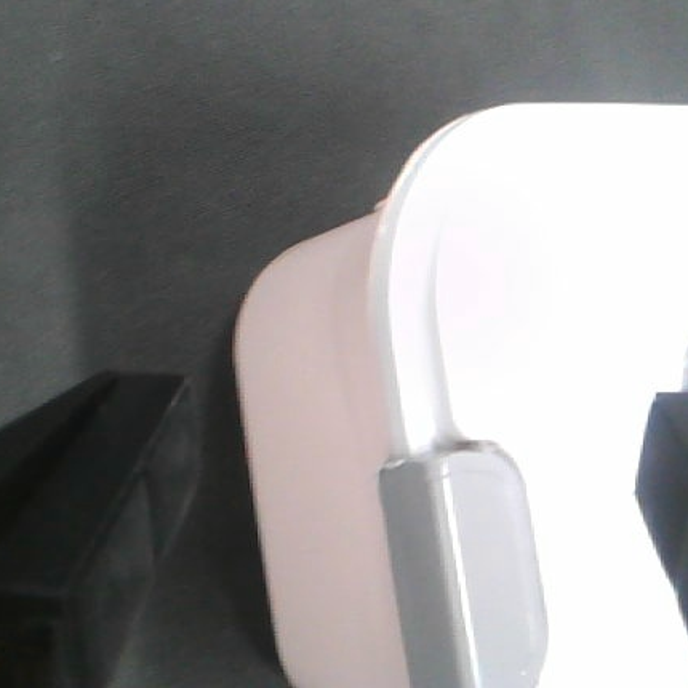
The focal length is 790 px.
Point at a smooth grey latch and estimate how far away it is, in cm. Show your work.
Position in the image: (461, 535)
Endpoints: (396, 582), (537, 560)
Size in pixels = √((537 − 396)² + (582 − 560)²) = 143 px
Actual size ≈ 3.4 cm
Distance = focal length × actual size ÷ size in pixels = 790 × 3.4 ÷ 143 = 18.8 cm
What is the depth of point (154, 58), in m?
0.33
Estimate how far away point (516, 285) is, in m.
0.21
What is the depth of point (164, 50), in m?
0.33
